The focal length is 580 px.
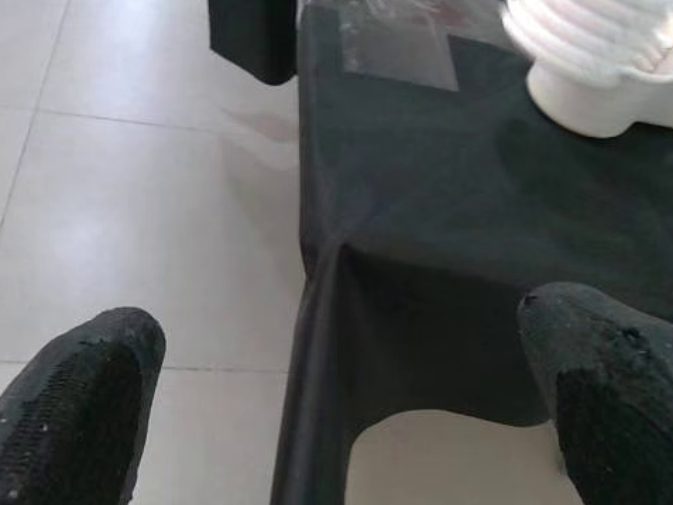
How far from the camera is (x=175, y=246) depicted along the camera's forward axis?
94.3 cm

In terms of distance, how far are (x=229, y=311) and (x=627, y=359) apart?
2.801ft

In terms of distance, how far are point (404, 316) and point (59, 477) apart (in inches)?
7.47

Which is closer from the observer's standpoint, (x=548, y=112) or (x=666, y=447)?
(x=666, y=447)

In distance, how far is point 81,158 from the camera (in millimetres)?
991

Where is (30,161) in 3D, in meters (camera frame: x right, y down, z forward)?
(-0.522, -0.155, 0.956)

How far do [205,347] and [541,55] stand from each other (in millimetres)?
694

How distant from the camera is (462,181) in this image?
0.858 feet

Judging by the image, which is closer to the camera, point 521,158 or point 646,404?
point 646,404

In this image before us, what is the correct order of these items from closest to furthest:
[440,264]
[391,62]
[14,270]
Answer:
[440,264] < [391,62] < [14,270]

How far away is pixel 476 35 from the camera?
1.118 feet

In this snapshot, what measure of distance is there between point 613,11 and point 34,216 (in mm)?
887

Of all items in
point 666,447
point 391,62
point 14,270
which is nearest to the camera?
point 666,447

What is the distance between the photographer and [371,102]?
0.918 feet

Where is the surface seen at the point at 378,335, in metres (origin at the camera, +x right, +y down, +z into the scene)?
(0.018, 0.035, 0.245)

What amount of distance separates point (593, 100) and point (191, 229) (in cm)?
78.1

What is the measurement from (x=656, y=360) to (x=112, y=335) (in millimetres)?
73

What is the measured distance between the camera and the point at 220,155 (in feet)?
3.603

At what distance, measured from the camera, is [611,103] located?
0.282m

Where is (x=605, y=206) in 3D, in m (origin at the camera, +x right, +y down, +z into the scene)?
(0.126, -0.021, 0.277)

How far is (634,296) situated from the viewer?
24.8cm

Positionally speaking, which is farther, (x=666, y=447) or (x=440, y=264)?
(x=440, y=264)

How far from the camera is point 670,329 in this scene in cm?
7.8
